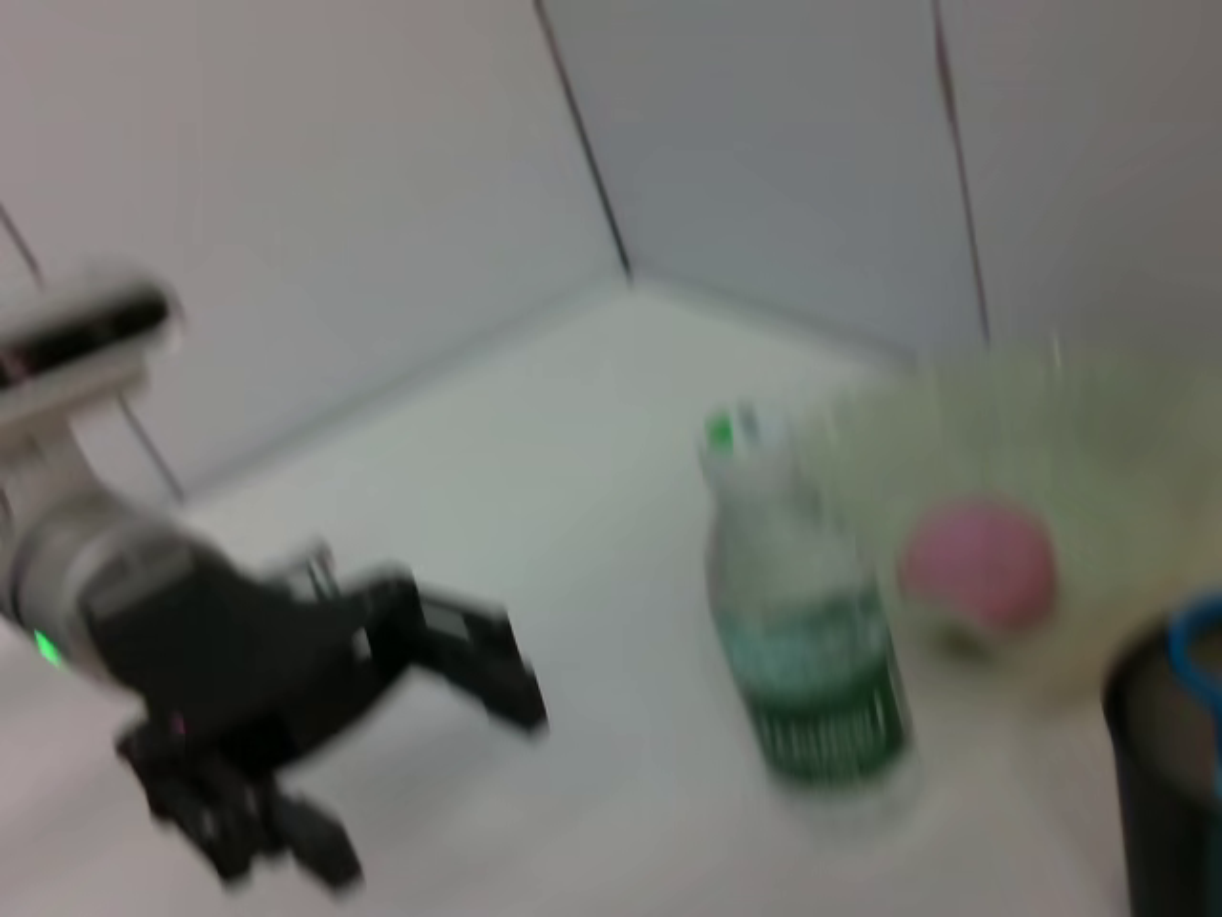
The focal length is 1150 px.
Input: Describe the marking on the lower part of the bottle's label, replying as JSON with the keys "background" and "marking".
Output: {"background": "dark green", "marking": "pale, blurred lettering"}
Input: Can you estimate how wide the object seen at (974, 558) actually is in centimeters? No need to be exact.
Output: 6 cm
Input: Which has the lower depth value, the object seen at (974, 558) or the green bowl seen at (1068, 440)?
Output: the object seen at (974, 558)
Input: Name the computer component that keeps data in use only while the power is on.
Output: RAM
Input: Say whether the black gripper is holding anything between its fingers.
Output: No, the gripper's fingers are empty.
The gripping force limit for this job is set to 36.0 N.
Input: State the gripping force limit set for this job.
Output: 36.0 N
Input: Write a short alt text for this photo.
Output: Blurry view of a robot gripper near tabletop items
